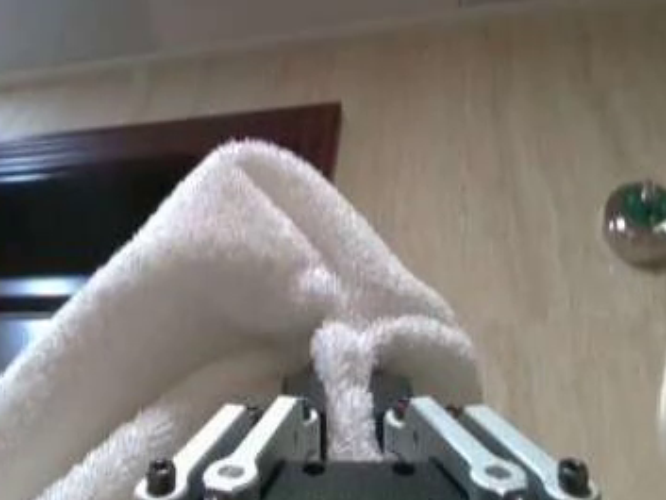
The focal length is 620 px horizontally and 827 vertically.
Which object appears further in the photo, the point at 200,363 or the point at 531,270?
the point at 531,270

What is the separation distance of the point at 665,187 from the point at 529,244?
0.192 metres

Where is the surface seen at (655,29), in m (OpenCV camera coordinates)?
(0.542, -0.279, 1.023)

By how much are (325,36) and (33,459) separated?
3.488 ft

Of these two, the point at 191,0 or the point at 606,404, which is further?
the point at 191,0

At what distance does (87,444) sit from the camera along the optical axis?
216 mm

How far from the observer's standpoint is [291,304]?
0.761 feet

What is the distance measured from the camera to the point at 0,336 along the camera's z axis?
3.292 ft

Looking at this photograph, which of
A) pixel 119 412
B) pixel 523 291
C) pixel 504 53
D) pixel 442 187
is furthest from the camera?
pixel 504 53

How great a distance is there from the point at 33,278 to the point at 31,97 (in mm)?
361

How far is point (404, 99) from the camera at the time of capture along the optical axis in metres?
1.023

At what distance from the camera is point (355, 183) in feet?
2.956

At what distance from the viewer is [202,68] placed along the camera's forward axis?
4.000ft

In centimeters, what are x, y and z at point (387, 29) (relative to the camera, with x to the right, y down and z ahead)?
(10.6, -32.3, 117.3)

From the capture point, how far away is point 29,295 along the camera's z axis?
1.058 meters

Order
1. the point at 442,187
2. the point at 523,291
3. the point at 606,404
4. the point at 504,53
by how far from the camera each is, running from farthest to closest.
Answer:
the point at 504,53 > the point at 442,187 > the point at 523,291 > the point at 606,404

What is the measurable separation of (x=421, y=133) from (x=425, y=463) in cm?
83.2

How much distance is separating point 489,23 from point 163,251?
3.346ft

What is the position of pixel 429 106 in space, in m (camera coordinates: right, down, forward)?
(0.157, -0.178, 1.000)

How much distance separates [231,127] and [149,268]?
782 mm

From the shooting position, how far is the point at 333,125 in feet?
3.235

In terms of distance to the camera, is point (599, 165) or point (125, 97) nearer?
point (599, 165)

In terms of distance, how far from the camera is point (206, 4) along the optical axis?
3.918 ft
